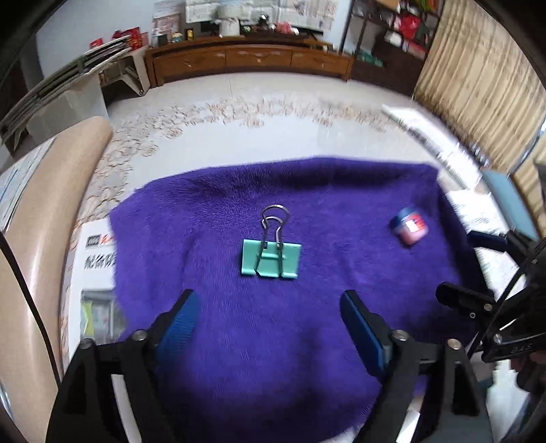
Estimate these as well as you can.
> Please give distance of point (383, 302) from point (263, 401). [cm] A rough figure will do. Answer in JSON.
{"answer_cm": 12}
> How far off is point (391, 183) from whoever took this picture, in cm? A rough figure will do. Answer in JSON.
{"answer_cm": 21}
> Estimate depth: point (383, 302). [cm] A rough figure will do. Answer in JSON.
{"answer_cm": 15}
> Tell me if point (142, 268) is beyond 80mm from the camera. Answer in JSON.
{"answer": true}
